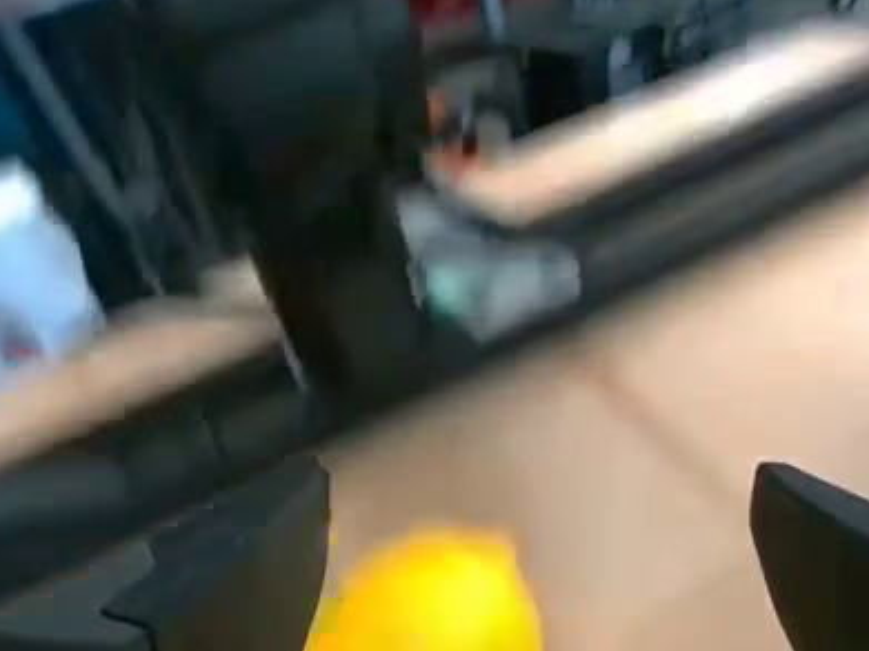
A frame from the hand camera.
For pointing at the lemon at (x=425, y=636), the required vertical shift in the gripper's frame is down.
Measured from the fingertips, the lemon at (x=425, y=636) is 2.1 in away.
